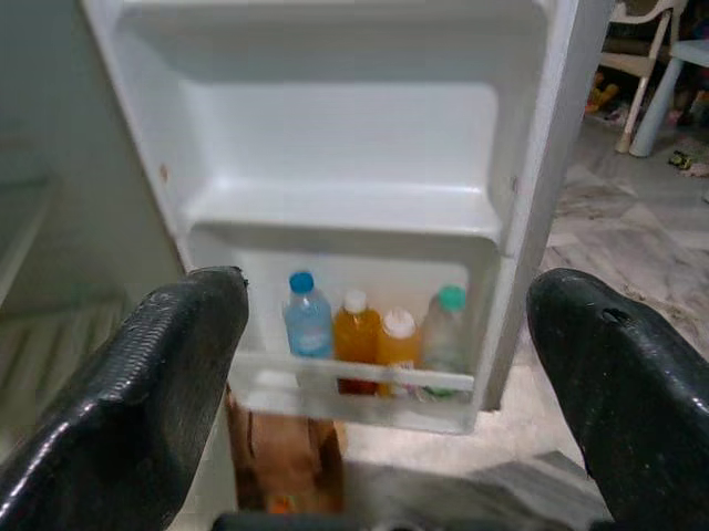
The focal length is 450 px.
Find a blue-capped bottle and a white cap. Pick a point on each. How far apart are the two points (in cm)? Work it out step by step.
Blue-capped bottle: at (306, 315), depth ≈ 55.4 cm
White cap: at (400, 325), depth ≈ 55.2 cm
Gap across the image ≈ 11.6 cm
Depth gap = 55.4 - 55.2 = 0.2 cm
Total distance = √(gap across the image² + depth gap²) = √(11.6² + 0.2²) = 11.6 cm
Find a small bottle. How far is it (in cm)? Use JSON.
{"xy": [358, 323], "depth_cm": 55.4}
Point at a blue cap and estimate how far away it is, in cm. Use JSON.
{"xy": [301, 281], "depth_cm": 54.2}
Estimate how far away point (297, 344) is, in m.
0.579
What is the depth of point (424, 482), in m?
0.852
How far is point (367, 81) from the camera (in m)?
0.410
